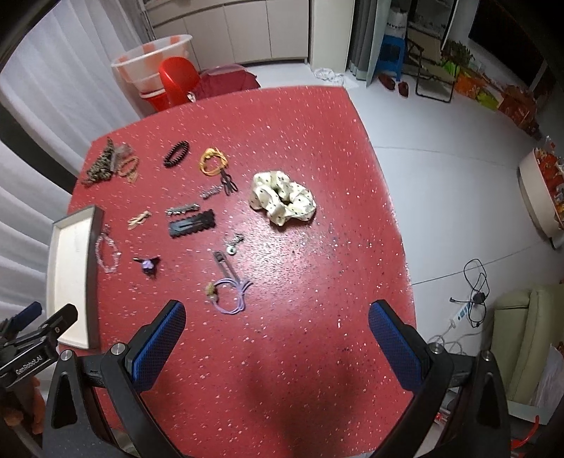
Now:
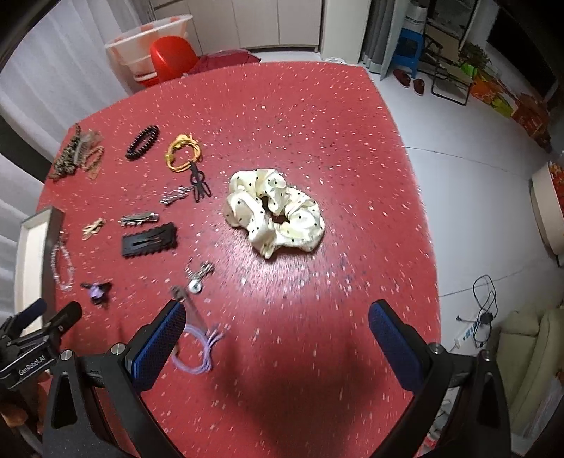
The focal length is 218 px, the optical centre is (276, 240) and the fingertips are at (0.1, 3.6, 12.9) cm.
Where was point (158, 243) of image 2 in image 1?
[200, 225]
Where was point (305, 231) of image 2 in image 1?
[303, 208]
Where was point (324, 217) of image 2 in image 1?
[315, 200]
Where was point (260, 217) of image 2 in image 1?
[276, 199]
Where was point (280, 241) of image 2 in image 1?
[288, 214]
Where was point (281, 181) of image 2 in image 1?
[286, 178]
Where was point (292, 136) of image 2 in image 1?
[291, 147]
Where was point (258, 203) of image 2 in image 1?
[273, 191]
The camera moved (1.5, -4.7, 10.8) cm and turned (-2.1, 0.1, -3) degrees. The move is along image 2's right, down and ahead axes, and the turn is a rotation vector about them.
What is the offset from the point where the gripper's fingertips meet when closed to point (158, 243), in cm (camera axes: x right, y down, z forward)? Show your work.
In image 1: (200, 225)
Lens distortion: too large to triangulate
Estimated depth ≈ 21.5 cm
Right of the camera ≈ -13.1 cm
Down from the camera ≈ 0.4 cm
From the fingertips = (right, down, depth) - fingertips = (-13.1, 0.4, 21.5) - (0.1, 3.6, 12.9) = (-13.2, -3.2, 8.6) cm
If I closed now, would that point be between the fingertips? no
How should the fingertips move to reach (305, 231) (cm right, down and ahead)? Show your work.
In image 1: (303, 208)
Lens distortion: small
With the camera's turn undone = (303, 208) rotated by (2.1, -0.1, 3) degrees = (305, 201)
Parallax in y = 201 - 231 = -30 px
Pixels from centre = 201 - 240 = -39 px
Depth = (focal length · move down - pixels from centre · move ahead) / parallax = (218 · (-4.7) - (-39) · 10.8) / (-30) = (-1024.6 - (-421.2)) / (-30) = -603.4 / (-30) = 20.1 cm
Right of the camera = (x - centre x) · depth / focal length = (305 - 276) · 20.1 / 218 = 2.7 cm
Down from the camera = (y - centre y) · depth / focal length = (231 - 240) · 20.1 / 218 = -0.8 cm
From the fingertips = (right, down, depth) - fingertips = (2.7, -0.8, 20.1) - (0.1, 3.6, 12.9) = (2.6, -4.4, 7.2) cm
If I closed now, would that point be between the fingertips? no
